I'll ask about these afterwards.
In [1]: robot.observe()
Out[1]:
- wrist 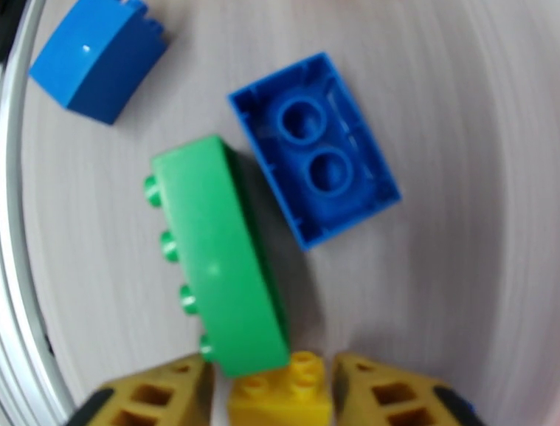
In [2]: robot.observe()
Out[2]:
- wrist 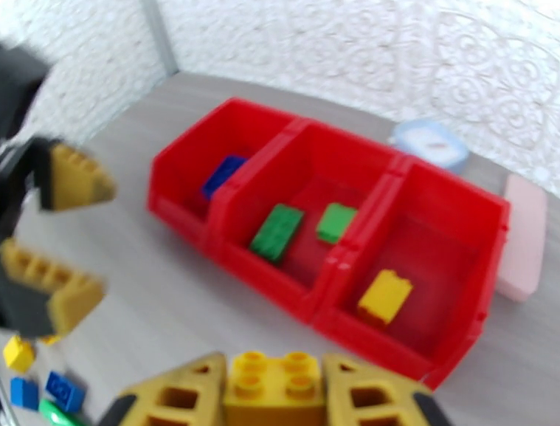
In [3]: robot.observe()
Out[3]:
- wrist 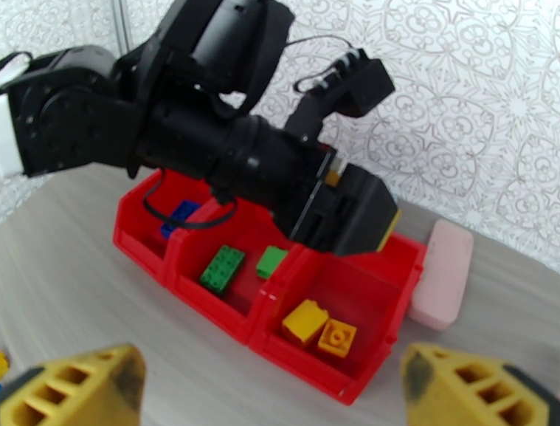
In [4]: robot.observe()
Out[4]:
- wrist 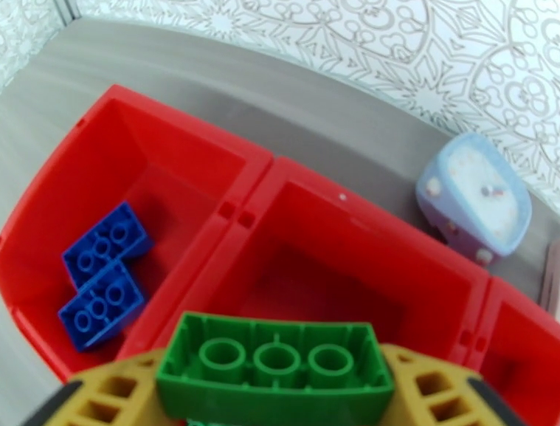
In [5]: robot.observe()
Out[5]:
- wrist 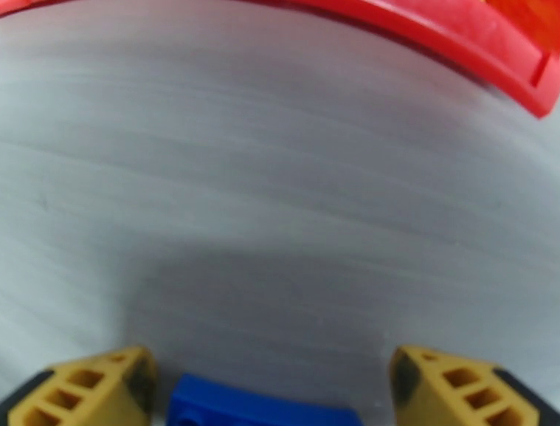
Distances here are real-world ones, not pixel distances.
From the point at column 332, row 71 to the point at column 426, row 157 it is 0.048 m.
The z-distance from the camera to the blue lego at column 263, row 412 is 0.081 m.
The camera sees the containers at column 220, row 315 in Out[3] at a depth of 0.303 m.
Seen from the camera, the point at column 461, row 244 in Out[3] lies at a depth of 0.371 m.
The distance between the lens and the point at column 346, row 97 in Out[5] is 0.106 m.
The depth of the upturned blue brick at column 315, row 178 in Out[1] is 0.087 m.
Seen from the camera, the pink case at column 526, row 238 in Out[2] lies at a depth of 0.249 m.
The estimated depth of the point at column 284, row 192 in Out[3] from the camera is 0.202 m.
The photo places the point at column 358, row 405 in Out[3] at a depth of 0.263 m.
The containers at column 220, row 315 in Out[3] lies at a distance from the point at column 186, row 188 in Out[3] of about 0.234 m.
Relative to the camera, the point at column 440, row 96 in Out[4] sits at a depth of 0.249 m.
